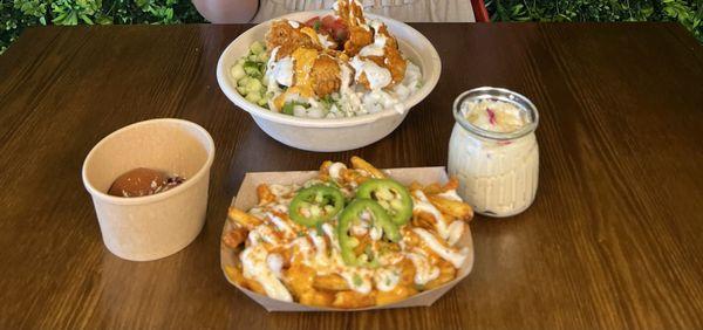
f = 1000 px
Prompt: What is the longest dimension of the white bowl at x=336, y=125?
Response: 16.2 cm.

Prompt: how long is the spicy mayo fries at x=347, y=239 actually, not in the image
Response: 15.9 cm.

Prompt: The glass jar at x=495, y=156 — how long is it?
Response: 9.4 cm.

Prompt: How much is the distance from the spicy mayo fries at x=347, y=239 to the kraft paper cup at x=155, y=210?
Response: 13.5 cm.

Prompt: will need to grip the glass jar at x=495, y=156, how wide is it
Response: 6.5 cm.

Prompt: Can you estimate how long the paper food tray at x=305, y=176 is?
Response: 18.0 cm.

